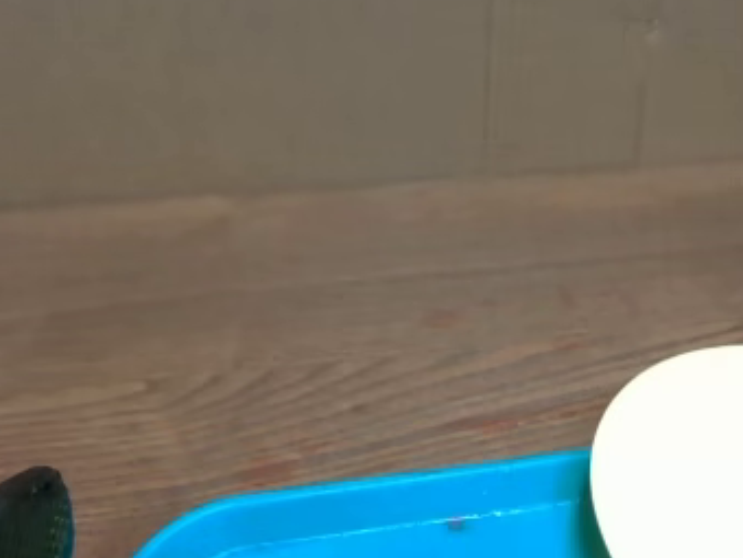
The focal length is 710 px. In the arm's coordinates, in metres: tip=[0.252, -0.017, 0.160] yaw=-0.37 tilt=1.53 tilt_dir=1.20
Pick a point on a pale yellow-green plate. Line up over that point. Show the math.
Pale yellow-green plate: at (735, 416)
Going straight down, the gripper lands: below the image
Error right in the image ≈ 0.149 m
Error up in the image ≈ 0.183 m
Image right, in the arm's axes = (cos(yaw), sin(yaw)) = (cos(-0.37), sin(-0.37)) = (0.932, -0.362)
Image up, in the arm's axes = (-sin(yaw), cos(yaw)) = (0.362, 0.932)
Move = error right * image right + error up * image up = 0.149 * (0.932, -0.362) + 0.183 * (0.362, 0.932) = (0.205, 0.117) m
Goal = tip + move = (0.252, -0.017) + (0.205, 0.117) = (0.457, 0.100) m
Length of the move = sqrt(0.205^2 + 0.117^2) = 0.236 m
Lined up before the move (within 0.02 m)? 0.236 >= 0.02, so no
